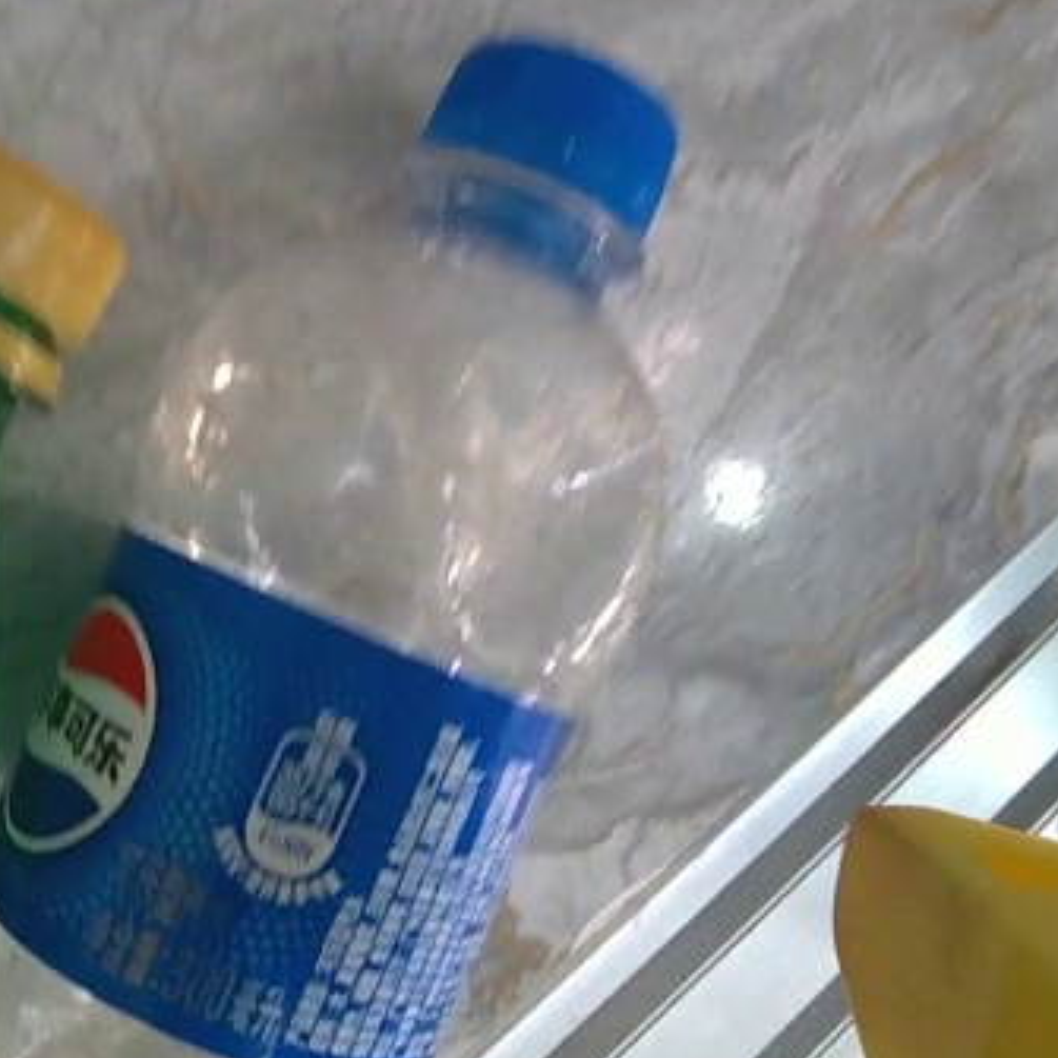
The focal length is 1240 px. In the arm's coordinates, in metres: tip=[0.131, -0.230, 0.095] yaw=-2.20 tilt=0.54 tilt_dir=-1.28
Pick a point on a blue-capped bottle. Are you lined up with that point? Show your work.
Blue-capped bottle: pixel (367, 604)
Where the gripper would land: (277, 781)
Error right in the picture ≈ 0.009 m
Error up in the picture ≈ 0.016 m
Picture right, in the arm's axes = (cos(yaw), sin(yaw)) = (cos(-2.20), sin(-2.20)) = (-0.589, -0.808)
Picture up, in the arm's axes = (-sin(yaw), cos(yaw)) = (0.808, -0.589)
Move = error right · picture right + error up · picture up = 0.009 · (-0.589, -0.808) + 0.016 · (0.808, -0.589) = (0.008, -0.017) m
Goal = tip + move = (0.131, -0.230) + (0.008, -0.017) = (0.139, -0.247) m
Length of the move = √(0.008² + (-0.017)²) = 0.019 m
Lined up (within 0.02 m)? 0.019 < 0.02, so yes
